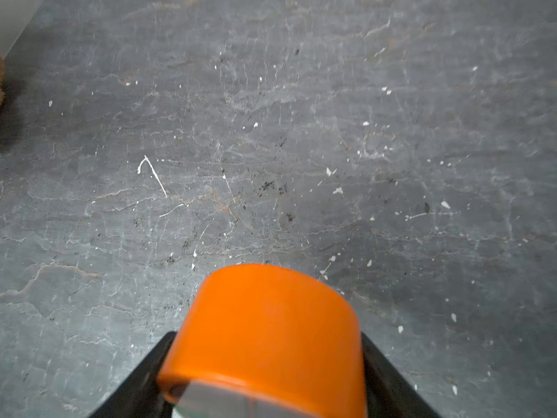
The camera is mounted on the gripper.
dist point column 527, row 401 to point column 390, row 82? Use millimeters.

328 millimeters

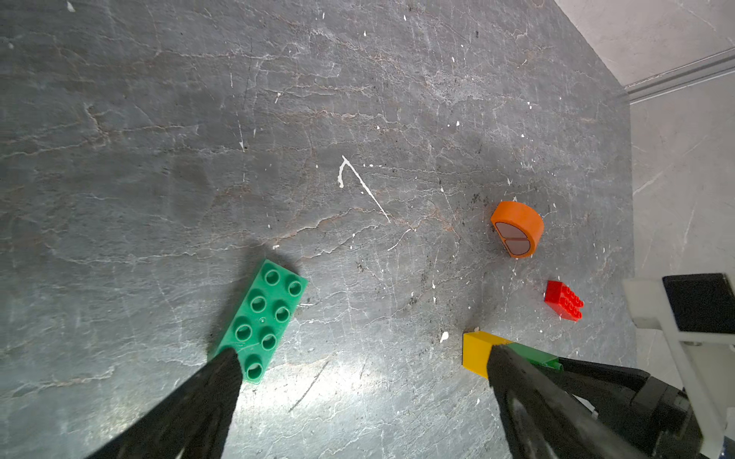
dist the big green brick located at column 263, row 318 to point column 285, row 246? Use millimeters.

48 millimeters

